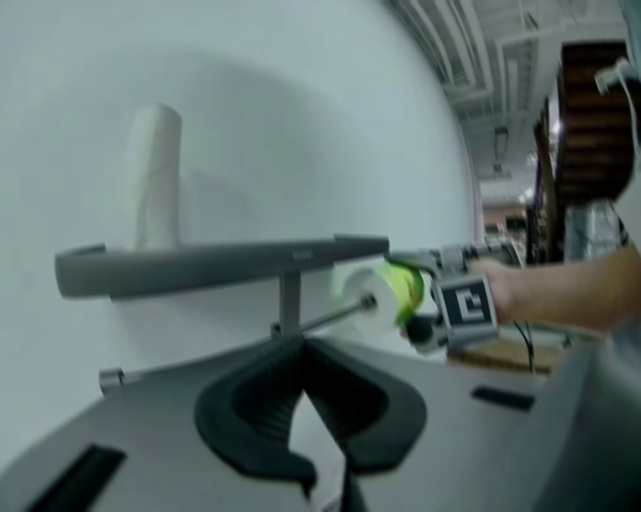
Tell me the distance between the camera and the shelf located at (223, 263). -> About 3.8 in.
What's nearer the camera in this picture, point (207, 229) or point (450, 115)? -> Point (207, 229).
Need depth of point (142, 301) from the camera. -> About 5.2 in.
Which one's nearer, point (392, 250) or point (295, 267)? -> Point (295, 267).
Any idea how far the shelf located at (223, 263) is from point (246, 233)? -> About 4.4 in.
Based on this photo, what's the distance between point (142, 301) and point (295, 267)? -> About 5.9 in.
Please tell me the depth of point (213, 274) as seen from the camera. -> About 3.7 in.
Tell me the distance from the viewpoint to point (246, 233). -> About 7.8 in.
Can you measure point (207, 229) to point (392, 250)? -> About 15.1 in.
